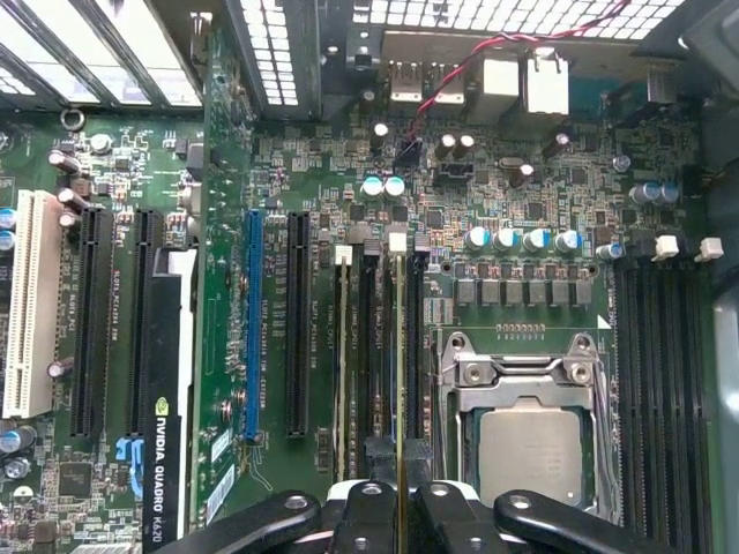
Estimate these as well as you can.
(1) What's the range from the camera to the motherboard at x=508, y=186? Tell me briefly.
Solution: Close to 20.4 cm.
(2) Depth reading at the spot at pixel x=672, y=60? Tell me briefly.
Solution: About 18.3 cm from the camera.
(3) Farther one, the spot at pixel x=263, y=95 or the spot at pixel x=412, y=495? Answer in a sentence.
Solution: The spot at pixel x=263, y=95 lies farther out.
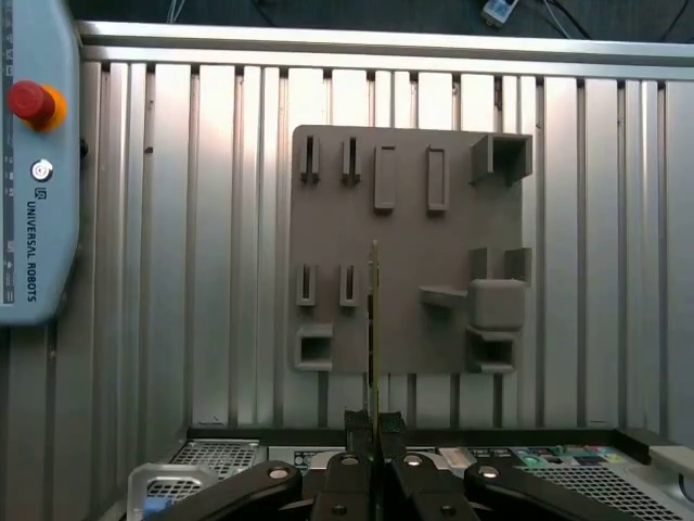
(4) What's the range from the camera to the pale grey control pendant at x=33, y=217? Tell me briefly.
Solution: Close to 33.7 cm.
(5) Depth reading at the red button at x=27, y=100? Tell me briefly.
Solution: About 31.8 cm from the camera.
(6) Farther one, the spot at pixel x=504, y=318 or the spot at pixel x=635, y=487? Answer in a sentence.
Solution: The spot at pixel x=635, y=487 lies farther out.
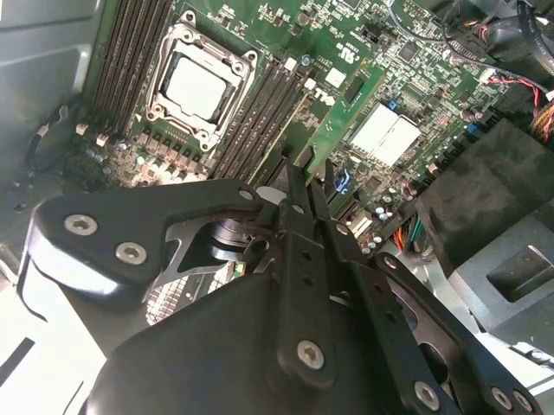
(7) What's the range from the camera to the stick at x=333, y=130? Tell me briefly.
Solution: Close to 16.2 cm.
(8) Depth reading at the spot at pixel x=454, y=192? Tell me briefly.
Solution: About 26.2 cm from the camera.
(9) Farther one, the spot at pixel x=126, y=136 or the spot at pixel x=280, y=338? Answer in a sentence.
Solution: The spot at pixel x=126, y=136 lies farther out.
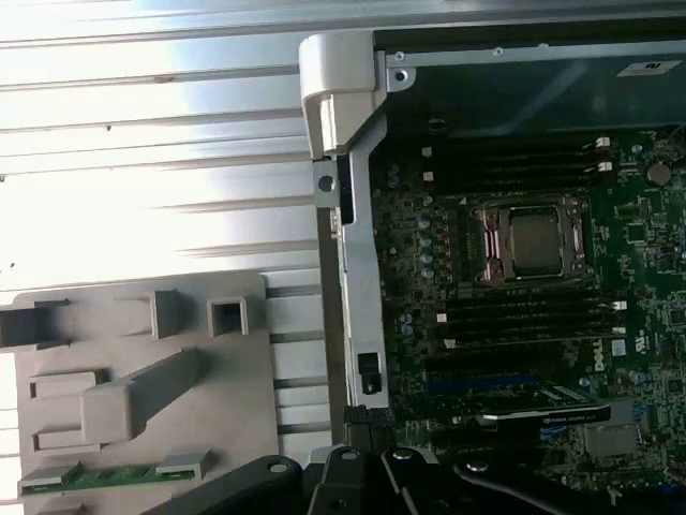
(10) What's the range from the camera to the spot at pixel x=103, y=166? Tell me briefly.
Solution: Close to 37.3 cm.
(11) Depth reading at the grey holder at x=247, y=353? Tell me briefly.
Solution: About 36.4 cm from the camera.
